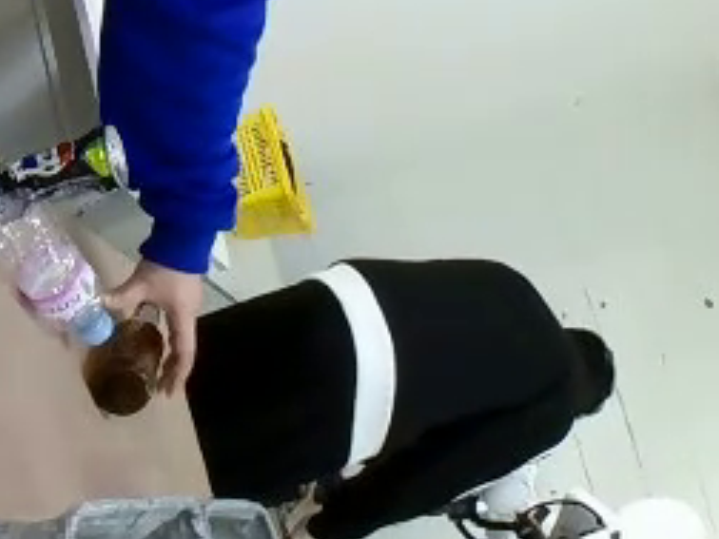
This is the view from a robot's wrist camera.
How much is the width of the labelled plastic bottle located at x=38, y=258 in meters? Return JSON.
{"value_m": 0.06}

